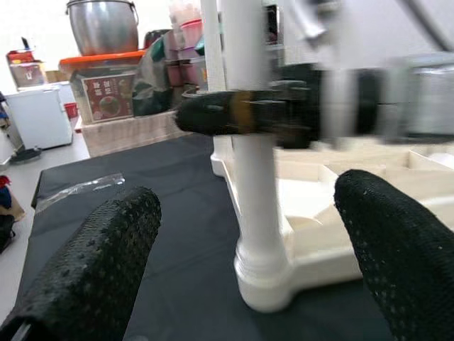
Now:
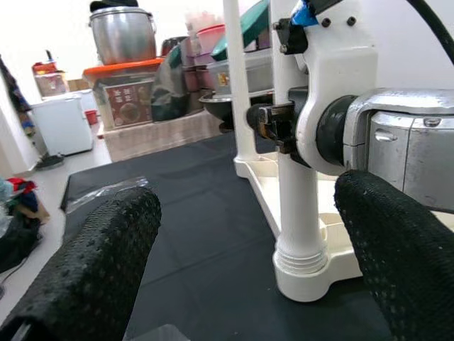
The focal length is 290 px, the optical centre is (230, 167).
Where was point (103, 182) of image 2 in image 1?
[78, 180]
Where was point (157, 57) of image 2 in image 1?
[140, 49]
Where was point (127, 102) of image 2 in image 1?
[107, 95]
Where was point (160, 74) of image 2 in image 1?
[142, 68]
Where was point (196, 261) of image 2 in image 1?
[171, 265]
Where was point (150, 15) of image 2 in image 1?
[132, 5]
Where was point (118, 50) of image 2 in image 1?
[97, 41]
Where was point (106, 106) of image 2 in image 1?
[85, 98]
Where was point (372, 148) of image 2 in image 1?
moved
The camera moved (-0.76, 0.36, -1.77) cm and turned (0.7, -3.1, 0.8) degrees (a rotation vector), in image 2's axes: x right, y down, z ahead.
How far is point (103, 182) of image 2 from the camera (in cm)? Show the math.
Match in image 1: (78, 180)
Lens distortion: small
With the camera's turn undone = (78, 180) rotated by (-0.7, 3.1, -0.8) degrees = (98, 185)
Disparity in x = 98 - 103 = -5 px, too small to triangulate
Depth by eye ~ 66.4 cm
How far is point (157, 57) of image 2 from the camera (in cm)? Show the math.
Match in image 1: (140, 49)
Lens distortion: small
With the camera's turn undone = (140, 49) rotated by (-0.7, 3.1, -0.8) degrees = (156, 56)
Disparity in x = 156 - 157 = -1 px, too small to triangulate
Depth by eye ~ 129.9 cm
